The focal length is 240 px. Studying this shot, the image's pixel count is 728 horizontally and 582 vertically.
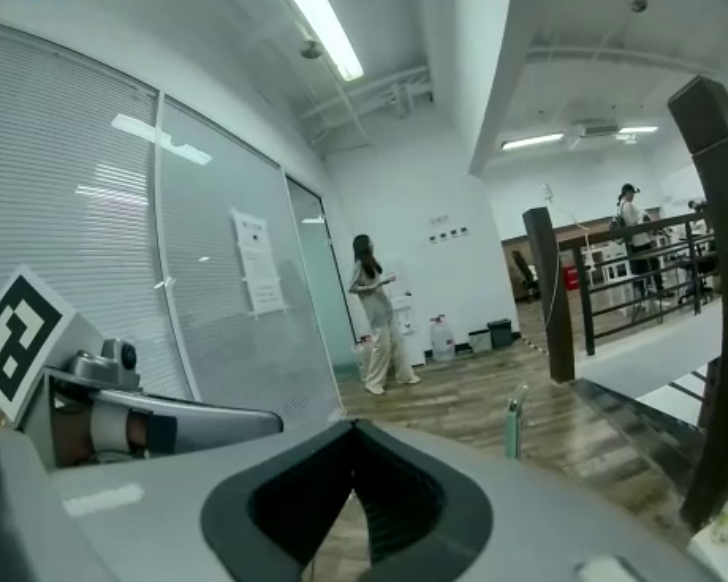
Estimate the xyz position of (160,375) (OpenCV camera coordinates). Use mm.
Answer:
(-797, 323, 731)

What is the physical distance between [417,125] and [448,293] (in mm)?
2288

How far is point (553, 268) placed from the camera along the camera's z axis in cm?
144.3

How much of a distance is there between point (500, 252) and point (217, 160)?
117.05 inches

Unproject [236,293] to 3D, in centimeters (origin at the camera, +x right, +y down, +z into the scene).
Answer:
(-71.4, 0.8, 124.7)

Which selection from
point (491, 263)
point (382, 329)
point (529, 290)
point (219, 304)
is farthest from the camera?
point (529, 290)

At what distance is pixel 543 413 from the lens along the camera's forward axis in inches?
46.95

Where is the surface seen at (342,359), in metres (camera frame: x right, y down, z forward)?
(-0.263, 0.851, 2.877)

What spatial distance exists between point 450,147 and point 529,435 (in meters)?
3.19

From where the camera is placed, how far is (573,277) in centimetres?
419.6

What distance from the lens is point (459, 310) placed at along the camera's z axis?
2.83 meters

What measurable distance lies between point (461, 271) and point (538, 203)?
3249 mm

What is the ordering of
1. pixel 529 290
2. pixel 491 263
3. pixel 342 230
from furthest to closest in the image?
pixel 529 290, pixel 342 230, pixel 491 263

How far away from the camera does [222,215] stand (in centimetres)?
125.9

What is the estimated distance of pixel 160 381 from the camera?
0.72 m

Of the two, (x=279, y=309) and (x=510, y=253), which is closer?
(x=279, y=309)

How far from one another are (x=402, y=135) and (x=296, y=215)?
73.90 inches

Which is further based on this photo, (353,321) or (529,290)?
(529,290)

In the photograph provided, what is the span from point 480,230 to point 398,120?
6.126 feet

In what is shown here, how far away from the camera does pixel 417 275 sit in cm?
295.9

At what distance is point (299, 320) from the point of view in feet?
5.90

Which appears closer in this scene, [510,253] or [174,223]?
[174,223]

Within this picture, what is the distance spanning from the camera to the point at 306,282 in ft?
6.66
